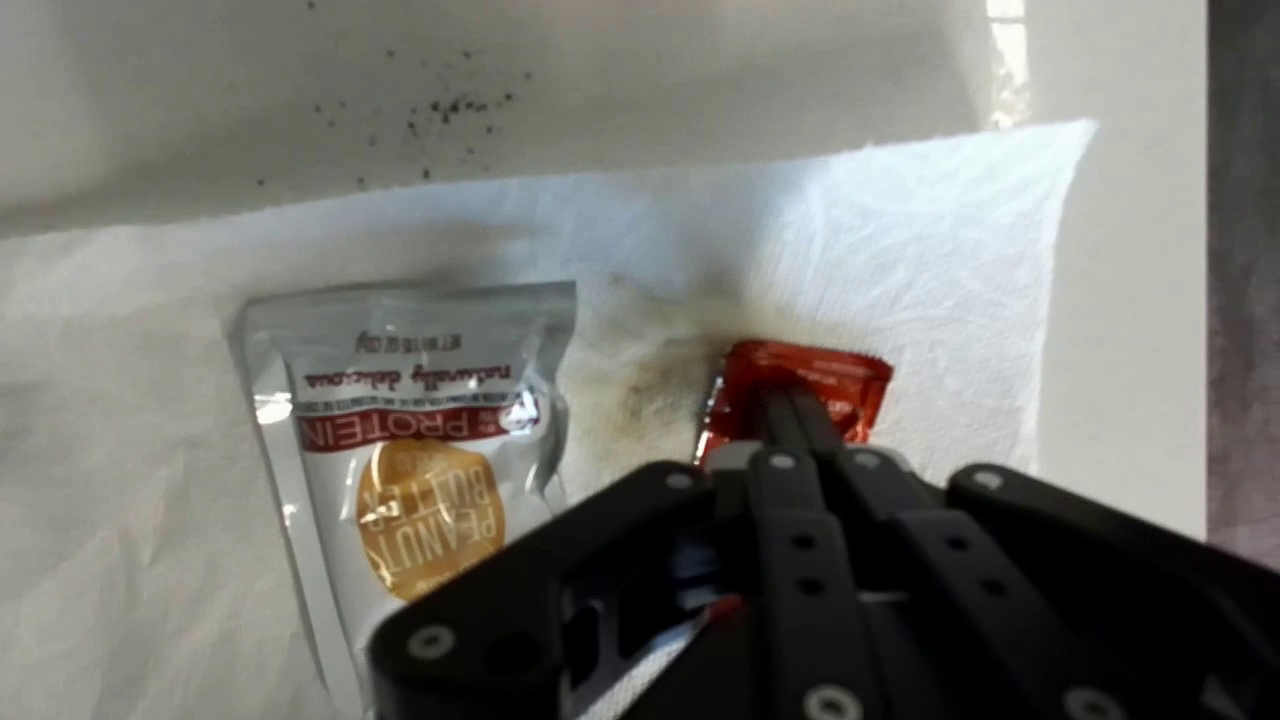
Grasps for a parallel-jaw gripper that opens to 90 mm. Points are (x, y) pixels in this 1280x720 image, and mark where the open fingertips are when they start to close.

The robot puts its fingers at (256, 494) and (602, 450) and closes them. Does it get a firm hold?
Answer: Yes

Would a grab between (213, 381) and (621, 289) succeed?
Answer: Yes

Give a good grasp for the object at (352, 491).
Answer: [[250, 466], [598, 426]]

